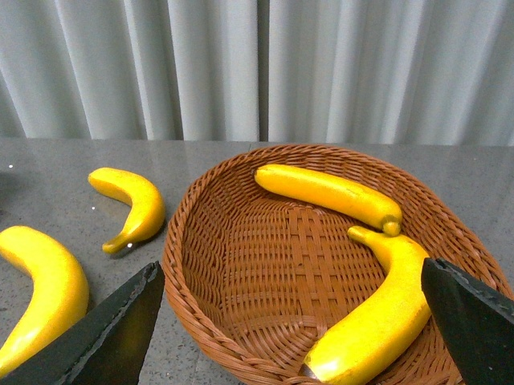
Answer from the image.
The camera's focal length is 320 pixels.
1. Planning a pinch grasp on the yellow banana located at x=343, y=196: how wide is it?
3.8cm.
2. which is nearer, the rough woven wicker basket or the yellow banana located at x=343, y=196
The rough woven wicker basket.
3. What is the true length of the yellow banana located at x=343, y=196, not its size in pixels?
17.3cm.
